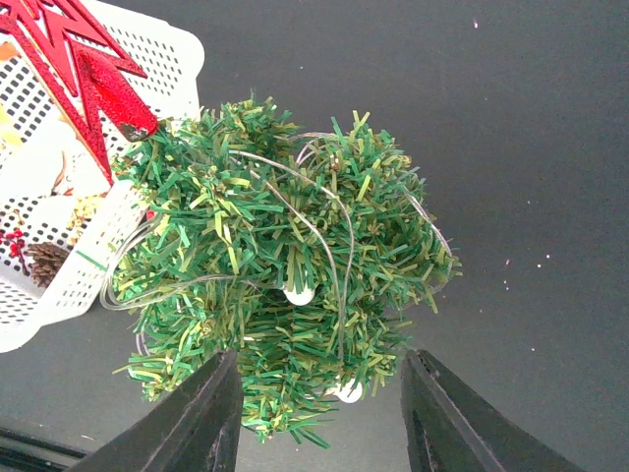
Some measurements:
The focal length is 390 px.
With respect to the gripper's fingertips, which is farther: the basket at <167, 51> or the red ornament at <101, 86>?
the basket
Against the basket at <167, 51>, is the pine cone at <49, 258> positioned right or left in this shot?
left
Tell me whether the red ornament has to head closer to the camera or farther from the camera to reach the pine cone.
farther
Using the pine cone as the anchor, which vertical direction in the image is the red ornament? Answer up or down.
up
